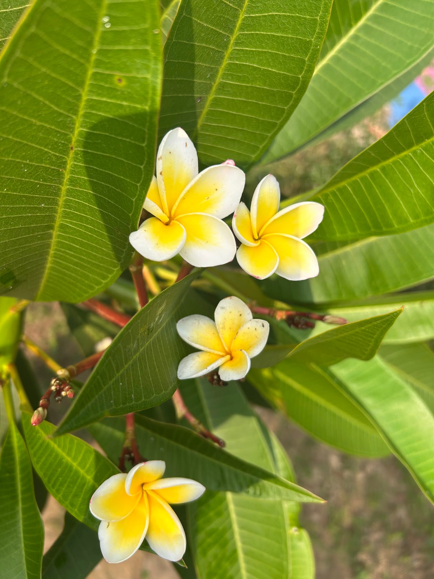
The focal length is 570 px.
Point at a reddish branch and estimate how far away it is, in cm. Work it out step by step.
Location: (193, 419)
Endpoints: (172, 396), (221, 447)
Size in the image = √((221 − 172)² + (447 − 396)²) = 71 px
Actual size ≈ 4.9 cm
Depth = focal length × actual size / size in the image = 570 × 4.9 / 71 = 39.3 cm
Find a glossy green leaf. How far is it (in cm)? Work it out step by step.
Location: (197, 459)
Endpoints: (96, 423), (320, 501)
Size in the image = √((320 − 96)² + (501 − 423)²) = 237 px
Actual size ≈ 15.5 cm
Depth = focal length × actual size / size in the image = 570 × 15.5 / 237 = 37.3 cm
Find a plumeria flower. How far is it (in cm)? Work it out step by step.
Location: (188, 207)
Endpoints: (184, 131), (188, 263)
Size in the image = √((188 − 184)² + (263 − 131)²) = 132 px
Actual size ≈ 6.5 cm
Depth = focal length × actual size / size in the image = 570 × 6.5 / 132 = 28.1 cm
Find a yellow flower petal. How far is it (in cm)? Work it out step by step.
Location: (175, 167)
Endpoints: (167, 214), (181, 128)
Size in the image = √((181 − 167)² + (214 − 128)²) = 87 px
Actual size ≈ 4.3 cm
Depth = focal length × actual size / size in the image = 570 × 4.3 / 87 = 28.2 cm
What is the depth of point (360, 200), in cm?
34.5
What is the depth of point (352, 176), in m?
0.347
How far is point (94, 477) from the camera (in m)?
0.310
